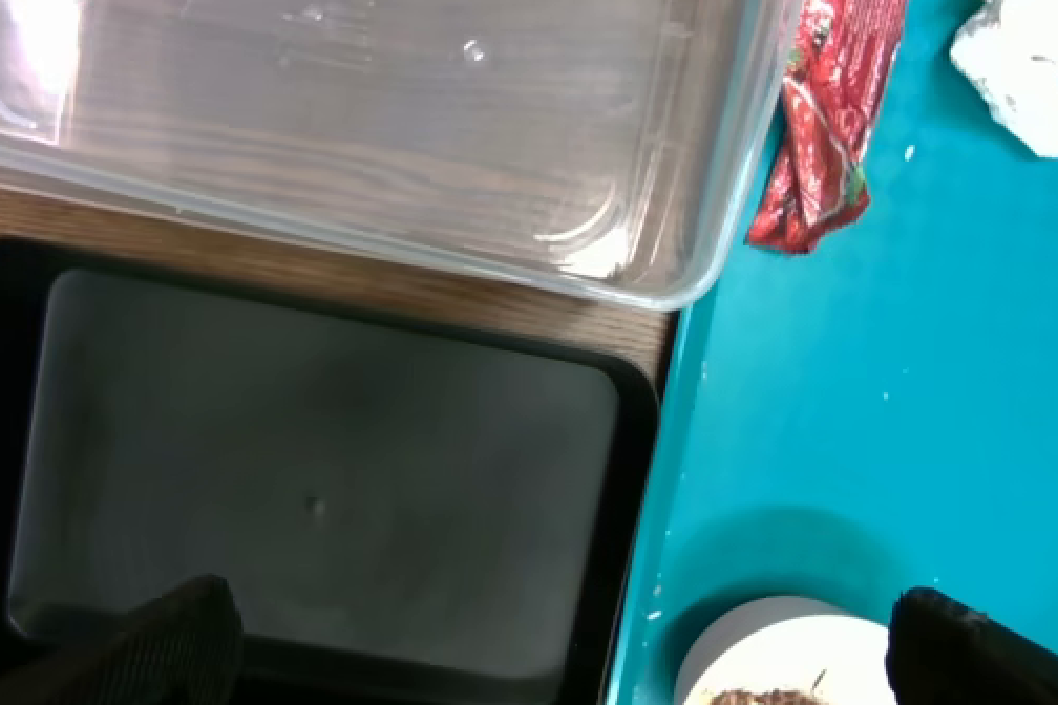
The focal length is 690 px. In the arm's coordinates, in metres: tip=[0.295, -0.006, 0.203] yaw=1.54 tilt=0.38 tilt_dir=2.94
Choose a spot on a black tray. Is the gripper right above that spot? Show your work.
Black tray: pixel (357, 458)
Where the gripper would land: (531, 411)
Gap right in the image ≈ -0.076 m
Gap up in the image ≈ -0.020 m
Image right, in the arm's axes = (cos(yaw), sin(yaw)) = (cos(1.54), sin(1.54)) = (0.031, 1.000)
Image up, in the arm's axes = (-sin(yaw), cos(yaw)) = (-1.000, 0.031)
Move = gap right × image right + gap up × image up = -0.076 × (0.031, 1.000) + (-0.020) × (-1.000, 0.031) = (0.018, -0.077) m
Target = tip + move = (0.295, -0.006) + (0.018, -0.077) = (0.313, -0.083) m
Distance to move = √(0.018² + (-0.077)²) = 0.079 m
Lined up (within 0.02 m)? 0.079 ≥ 0.02, so no
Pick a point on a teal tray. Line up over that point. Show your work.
Teal tray: pixel (926, 385)
Where the gripper would land: (531, 411)
Gap right in the image ≈ 0.182 m
Gap up in the image ≈ 0.014 m
Image right, in the arm's axes = (cos(yaw), sin(yaw)) = (cos(1.54), sin(1.54)) = (0.031, 1.000)
Image up, in the arm's axes = (-sin(yaw), cos(yaw)) = (-1.000, 0.031)
Move = gap right × image right + gap up × image up = 0.182 × (0.031, 1.000) + 0.014 × (-1.000, 0.031) = (-0.008, 0.182) m
Target = tip + move = (0.295, -0.006) + (-0.008, 0.182) = (0.287, 0.176) m
Distance to move = √((-0.008)² + 0.182²) = 0.182 m
Lined up to begin with (within 0.02 m)? 0.182 ≥ 0.02, so no
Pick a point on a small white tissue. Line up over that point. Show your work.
Small white tissue: pixel (1038, 34)
Where the gripper would land: (531, 411)
Gap right in the image ≈ 0.200 m
Gap up in the image ≈ 0.157 m
Image right, in the arm's axes = (cos(yaw), sin(yaw)) = (cos(1.54), sin(1.54)) = (0.031, 1.000)
Image up, in the arm's axes = (-sin(yaw), cos(yaw)) = (-1.000, 0.031)
Move = gap right × image right + gap up × image up = 0.200 × (0.031, 1.000) + 0.157 × (-1.000, 0.031) = (-0.151, 0.205) m
Target = tip + move = (0.295, -0.006) + (-0.151, 0.205) = (0.144, 0.199) m
Distance to move = √((-0.151)² + 0.205²) = 0.255 m
Lined up to begin with (within 0.02 m)? 0.255 ≥ 0.02, so no
